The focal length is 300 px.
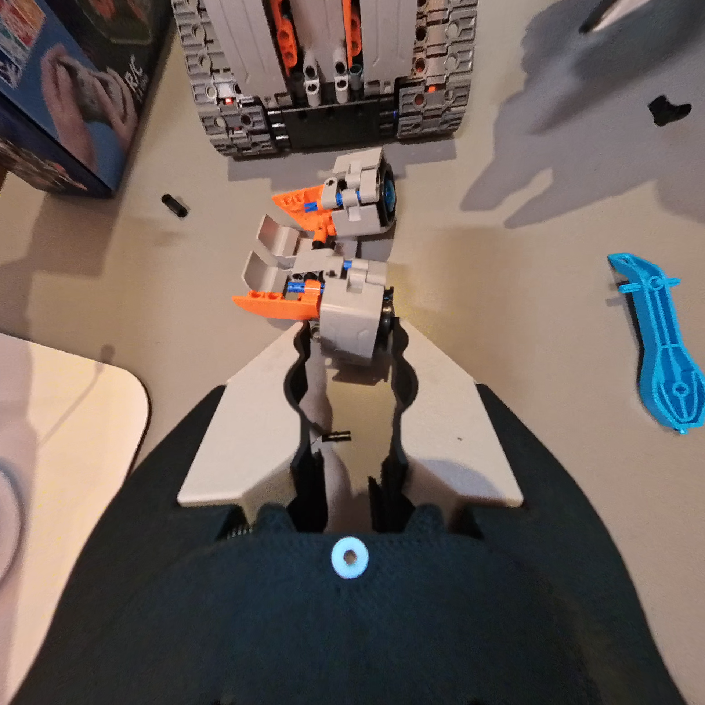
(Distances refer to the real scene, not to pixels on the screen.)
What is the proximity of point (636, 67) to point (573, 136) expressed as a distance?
2.68 inches

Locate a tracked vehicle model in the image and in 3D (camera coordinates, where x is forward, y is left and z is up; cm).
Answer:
[324, 68], at (16.4, 1.6, 15.7)

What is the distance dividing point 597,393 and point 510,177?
0.459ft

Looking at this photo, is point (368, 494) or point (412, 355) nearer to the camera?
point (412, 355)

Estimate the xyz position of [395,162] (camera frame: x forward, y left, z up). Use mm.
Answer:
(198, -29, 127)

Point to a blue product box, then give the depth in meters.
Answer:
[68,95], 0.173 meters

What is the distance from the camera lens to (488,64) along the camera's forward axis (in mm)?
207

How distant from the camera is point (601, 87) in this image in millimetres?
195

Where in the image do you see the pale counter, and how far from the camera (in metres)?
(515, 305), 0.172 metres

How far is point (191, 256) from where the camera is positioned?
0.646 feet

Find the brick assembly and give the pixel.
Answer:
(324, 267)

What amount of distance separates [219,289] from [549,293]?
0.201m

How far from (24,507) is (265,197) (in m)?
0.234

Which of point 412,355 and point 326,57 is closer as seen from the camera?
point 412,355

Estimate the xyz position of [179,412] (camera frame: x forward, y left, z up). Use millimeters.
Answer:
(176, 103, -36)

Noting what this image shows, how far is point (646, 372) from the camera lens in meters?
0.151

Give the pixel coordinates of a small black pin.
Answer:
(335,434)

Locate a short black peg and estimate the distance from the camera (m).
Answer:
(174, 206), 0.197 m

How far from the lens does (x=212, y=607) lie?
4.4cm

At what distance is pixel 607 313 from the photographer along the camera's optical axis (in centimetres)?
16.6

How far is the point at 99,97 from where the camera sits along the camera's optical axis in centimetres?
19.1

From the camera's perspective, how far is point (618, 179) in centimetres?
18.1

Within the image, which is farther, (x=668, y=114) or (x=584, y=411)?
(x=668, y=114)
